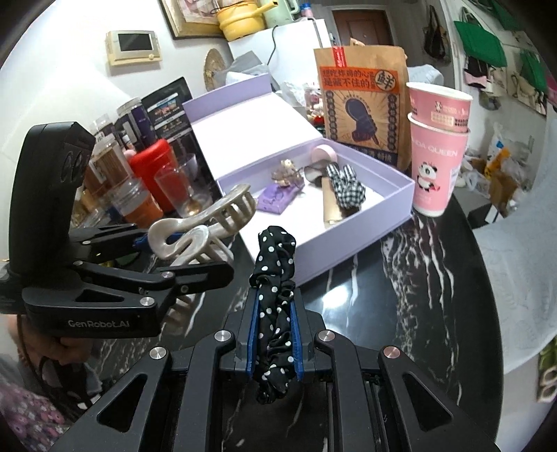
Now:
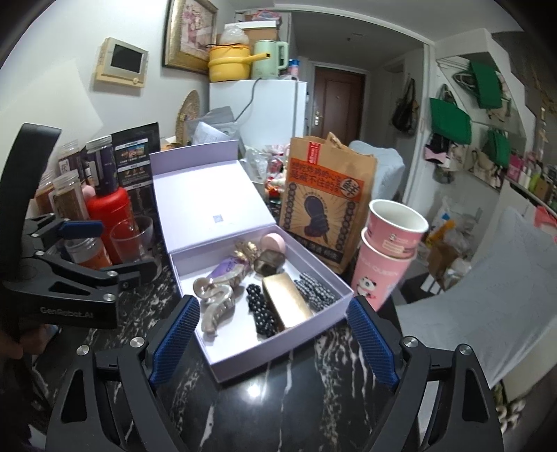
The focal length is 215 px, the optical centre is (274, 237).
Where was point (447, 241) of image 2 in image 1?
[504, 170]
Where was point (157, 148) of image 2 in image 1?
[189, 98]
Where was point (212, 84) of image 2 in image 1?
[230, 43]
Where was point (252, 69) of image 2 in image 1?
[265, 19]
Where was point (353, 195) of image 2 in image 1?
[391, 87]
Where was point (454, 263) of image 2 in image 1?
[515, 193]
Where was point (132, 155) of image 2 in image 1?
[165, 111]
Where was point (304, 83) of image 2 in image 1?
[321, 21]
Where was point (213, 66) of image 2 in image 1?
[226, 27]
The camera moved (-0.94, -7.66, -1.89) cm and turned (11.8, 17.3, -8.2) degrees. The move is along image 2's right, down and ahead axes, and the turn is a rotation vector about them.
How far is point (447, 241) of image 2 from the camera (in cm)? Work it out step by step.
Same point in image 1: (504, 170)
Lens distortion: too large to triangulate
Depth by eye ≈ 138.9 cm
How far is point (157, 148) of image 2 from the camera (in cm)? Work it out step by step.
Same point in image 1: (189, 98)
Lens distortion: too large to triangulate
Depth by eye ≈ 40.9 cm
